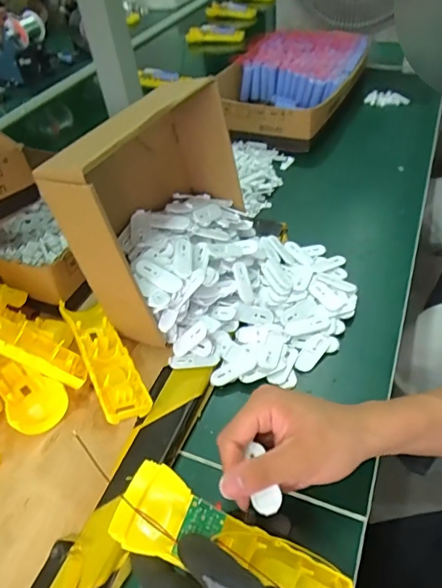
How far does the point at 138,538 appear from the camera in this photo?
280 millimetres

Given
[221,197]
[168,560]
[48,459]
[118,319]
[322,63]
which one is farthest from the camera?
[322,63]

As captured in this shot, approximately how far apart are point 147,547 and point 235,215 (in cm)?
36.8

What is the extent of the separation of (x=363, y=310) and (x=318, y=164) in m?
0.322

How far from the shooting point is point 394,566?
432 mm

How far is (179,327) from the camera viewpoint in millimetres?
465

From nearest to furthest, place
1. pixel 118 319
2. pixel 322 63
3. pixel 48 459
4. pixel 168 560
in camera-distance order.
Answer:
1. pixel 168 560
2. pixel 48 459
3. pixel 118 319
4. pixel 322 63

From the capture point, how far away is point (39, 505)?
36.8cm

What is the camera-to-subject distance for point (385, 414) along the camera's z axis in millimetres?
346

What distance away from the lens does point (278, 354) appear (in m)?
0.460

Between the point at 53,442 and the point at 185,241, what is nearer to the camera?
the point at 53,442

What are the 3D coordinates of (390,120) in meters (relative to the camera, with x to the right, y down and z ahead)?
(0.320, -0.328, 0.867)

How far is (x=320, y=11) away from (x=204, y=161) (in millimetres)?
682

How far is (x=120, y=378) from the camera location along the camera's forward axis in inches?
17.37

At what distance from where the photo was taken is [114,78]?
2.008 ft

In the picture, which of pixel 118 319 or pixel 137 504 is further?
pixel 118 319

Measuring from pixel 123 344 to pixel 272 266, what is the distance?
0.631 feet

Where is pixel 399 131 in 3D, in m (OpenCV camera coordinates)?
(0.318, -0.290, 0.814)

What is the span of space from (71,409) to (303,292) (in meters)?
0.271

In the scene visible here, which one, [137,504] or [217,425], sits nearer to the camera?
[137,504]

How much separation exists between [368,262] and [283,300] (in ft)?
0.438

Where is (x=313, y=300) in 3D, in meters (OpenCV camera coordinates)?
(0.103, 0.007, 0.509)

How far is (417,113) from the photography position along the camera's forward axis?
2.805 feet
